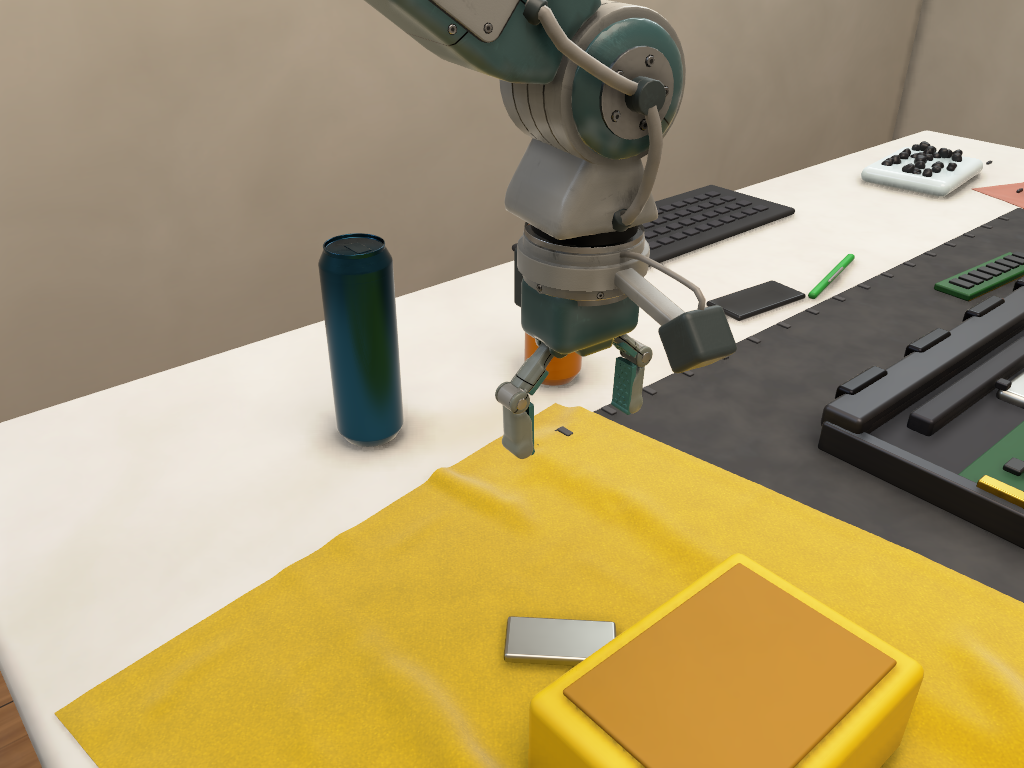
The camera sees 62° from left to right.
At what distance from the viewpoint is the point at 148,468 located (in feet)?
2.646

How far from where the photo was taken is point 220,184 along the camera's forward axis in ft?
5.124

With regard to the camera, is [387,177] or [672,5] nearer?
[387,177]

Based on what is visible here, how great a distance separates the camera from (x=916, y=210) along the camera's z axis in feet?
4.827

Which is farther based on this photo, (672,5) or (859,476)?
(672,5)

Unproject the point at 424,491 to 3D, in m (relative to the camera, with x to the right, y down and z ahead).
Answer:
(-0.079, 0.097, 0.776)

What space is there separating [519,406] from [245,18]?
1.286 meters

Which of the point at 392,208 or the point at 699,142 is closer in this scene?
the point at 392,208

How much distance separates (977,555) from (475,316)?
626 millimetres

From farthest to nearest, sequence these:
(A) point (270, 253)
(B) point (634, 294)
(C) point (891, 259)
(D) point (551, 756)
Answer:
(A) point (270, 253)
(C) point (891, 259)
(D) point (551, 756)
(B) point (634, 294)

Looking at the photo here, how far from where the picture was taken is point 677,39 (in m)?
0.394

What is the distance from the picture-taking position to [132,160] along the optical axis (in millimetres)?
1446

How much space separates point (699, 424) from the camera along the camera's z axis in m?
0.863

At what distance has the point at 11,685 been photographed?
597 mm

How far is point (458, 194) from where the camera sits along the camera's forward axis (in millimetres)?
1931

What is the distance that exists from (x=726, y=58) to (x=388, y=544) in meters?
2.061

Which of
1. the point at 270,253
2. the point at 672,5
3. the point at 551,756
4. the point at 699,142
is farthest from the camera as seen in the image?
the point at 699,142

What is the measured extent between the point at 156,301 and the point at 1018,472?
1.383m

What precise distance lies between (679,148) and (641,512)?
1842 millimetres

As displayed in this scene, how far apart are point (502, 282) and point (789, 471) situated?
530 millimetres

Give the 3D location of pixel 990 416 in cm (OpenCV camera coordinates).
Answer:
(46.5, 3.2, 83.6)

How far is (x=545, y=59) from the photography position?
1.200 ft

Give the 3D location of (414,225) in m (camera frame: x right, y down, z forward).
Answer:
(-0.214, -0.347, 1.884)
